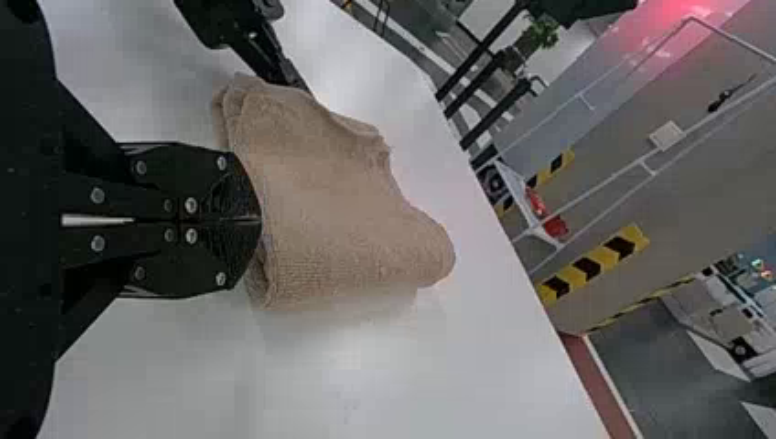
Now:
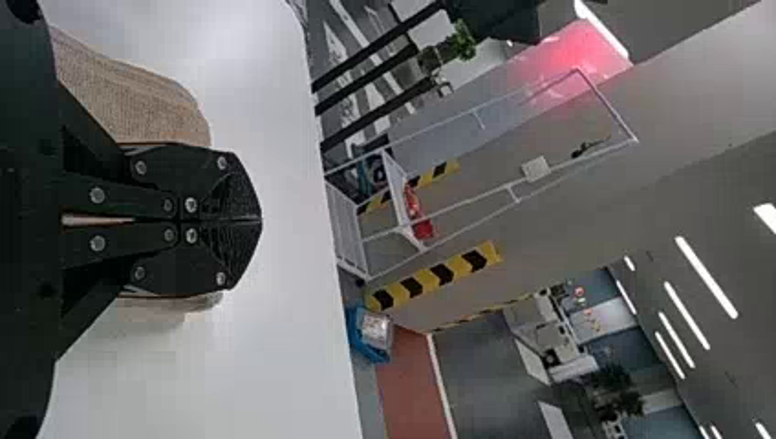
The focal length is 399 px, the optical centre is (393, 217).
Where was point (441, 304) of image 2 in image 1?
[595, 300]
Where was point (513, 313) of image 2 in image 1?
[676, 300]
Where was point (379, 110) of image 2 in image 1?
[478, 127]
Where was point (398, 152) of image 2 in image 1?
[509, 159]
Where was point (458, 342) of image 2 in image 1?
[623, 342]
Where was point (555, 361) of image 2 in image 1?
[749, 351]
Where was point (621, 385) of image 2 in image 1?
out of view
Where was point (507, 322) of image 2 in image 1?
[672, 312]
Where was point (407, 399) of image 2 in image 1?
hidden
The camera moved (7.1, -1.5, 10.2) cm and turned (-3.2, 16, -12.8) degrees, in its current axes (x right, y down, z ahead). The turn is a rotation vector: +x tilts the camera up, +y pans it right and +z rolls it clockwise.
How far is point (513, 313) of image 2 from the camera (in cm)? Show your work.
Same point in image 1: (676, 300)
Lens distortion: small
With the camera's turn undone = (676, 300) rotated by (3.2, -16, 12.8) degrees = (513, 308)
Disparity in y = 308 - 313 = -5 px, too small to triangulate
Estimated depth ≈ 649.3 cm
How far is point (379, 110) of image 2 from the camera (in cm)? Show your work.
Same point in image 1: (478, 127)
Lens distortion: small
With the camera's turn undone = (478, 127) rotated by (3.2, -16, 12.8) degrees = (387, 115)
Disparity in x = 387 - 379 = 8 px, too small to triangulate
Estimated depth ≈ 220.1 cm
